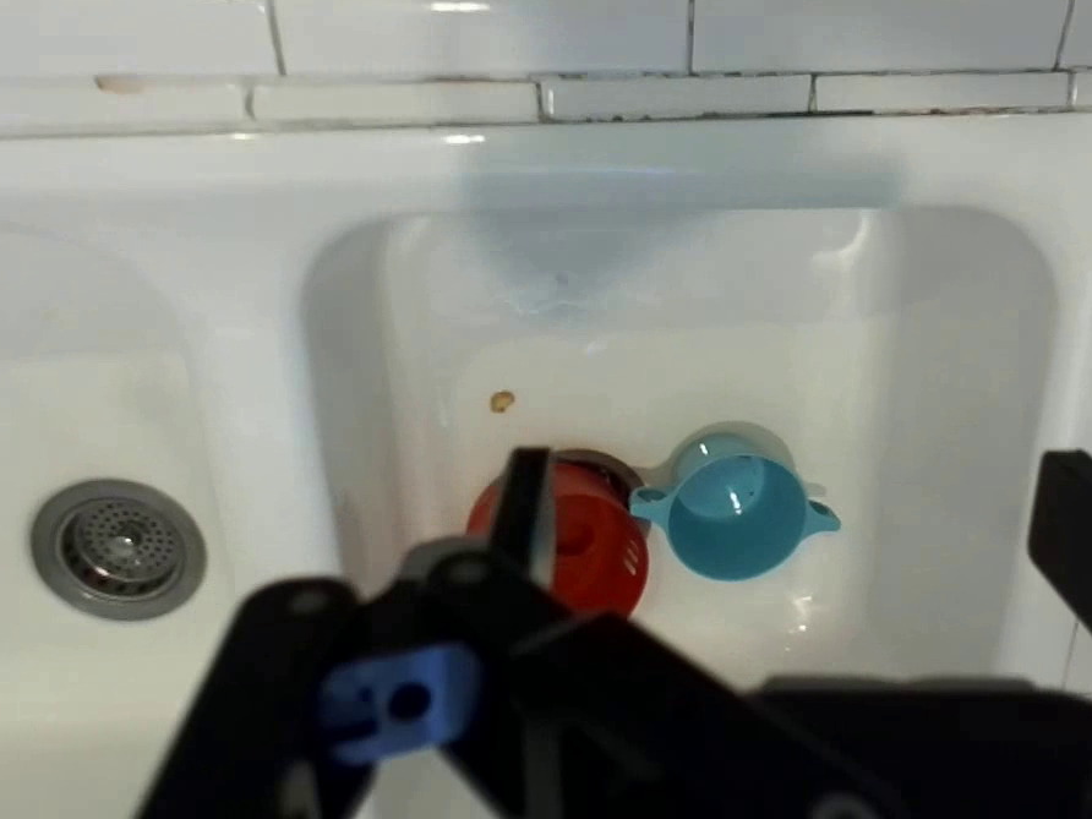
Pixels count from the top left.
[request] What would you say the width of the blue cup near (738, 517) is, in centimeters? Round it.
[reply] Probably around 10 centimeters.
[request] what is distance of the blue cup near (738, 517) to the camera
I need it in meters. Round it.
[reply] Roughly 0.66 meters from the viewpoint.
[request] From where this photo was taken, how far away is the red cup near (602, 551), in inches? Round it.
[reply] The red cup near (602, 551) sits about 26 inches away.
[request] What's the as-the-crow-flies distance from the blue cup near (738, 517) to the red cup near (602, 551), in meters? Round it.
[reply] Close to 0.10 meters.
